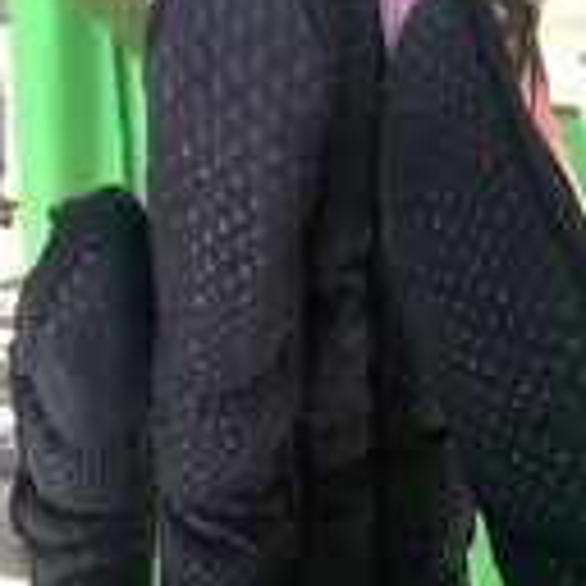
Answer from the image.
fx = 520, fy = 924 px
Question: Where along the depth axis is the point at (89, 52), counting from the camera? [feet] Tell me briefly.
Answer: Depth: 4.0 feet.

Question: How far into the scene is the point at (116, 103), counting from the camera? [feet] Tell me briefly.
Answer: Close to 4.0 feet.

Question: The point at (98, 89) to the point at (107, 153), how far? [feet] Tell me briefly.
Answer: Approximately 0.3 feet.

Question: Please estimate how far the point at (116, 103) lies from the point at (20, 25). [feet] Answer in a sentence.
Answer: My estimate is 0.8 feet.

